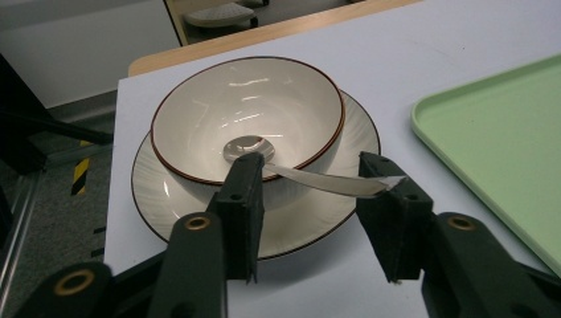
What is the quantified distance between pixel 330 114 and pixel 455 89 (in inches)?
6.12

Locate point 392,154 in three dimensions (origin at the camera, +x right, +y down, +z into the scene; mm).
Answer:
(90, -4, 231)

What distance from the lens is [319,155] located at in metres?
0.142

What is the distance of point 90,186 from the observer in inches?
42.19

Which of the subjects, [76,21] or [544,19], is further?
[76,21]

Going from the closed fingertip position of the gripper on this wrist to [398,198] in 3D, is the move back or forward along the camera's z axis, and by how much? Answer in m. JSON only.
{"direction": "back", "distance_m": 0.039}

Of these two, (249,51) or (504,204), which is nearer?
(504,204)

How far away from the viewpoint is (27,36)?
106.5 centimetres

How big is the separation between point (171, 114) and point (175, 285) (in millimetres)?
154

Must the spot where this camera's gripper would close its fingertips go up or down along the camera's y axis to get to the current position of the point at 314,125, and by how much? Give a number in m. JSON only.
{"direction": "up", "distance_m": 0.031}

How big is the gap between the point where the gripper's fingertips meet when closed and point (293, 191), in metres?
0.034

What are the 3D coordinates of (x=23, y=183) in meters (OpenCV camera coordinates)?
(-0.989, 0.093, 1.093)

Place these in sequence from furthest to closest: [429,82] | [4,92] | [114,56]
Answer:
[114,56], [4,92], [429,82]

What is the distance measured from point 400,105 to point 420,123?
3.1 centimetres

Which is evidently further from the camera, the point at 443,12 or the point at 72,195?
the point at 72,195

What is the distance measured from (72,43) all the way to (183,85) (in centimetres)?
126.6

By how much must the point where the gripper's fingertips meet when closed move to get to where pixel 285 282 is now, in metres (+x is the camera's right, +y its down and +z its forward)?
(-0.007, 0.067, 0.059)

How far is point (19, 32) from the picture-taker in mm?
1049

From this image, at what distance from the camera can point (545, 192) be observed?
193mm

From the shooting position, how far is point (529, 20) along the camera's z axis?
0.352 meters

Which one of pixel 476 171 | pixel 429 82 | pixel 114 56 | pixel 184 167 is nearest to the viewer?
pixel 184 167

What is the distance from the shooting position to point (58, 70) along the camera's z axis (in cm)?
117.1

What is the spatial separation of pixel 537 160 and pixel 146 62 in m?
0.464

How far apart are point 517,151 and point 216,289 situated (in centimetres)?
25.7

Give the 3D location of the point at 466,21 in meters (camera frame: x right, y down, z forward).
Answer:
(0.238, -0.176, 0.366)

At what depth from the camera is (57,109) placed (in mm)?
1259

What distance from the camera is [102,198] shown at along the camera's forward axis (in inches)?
40.48
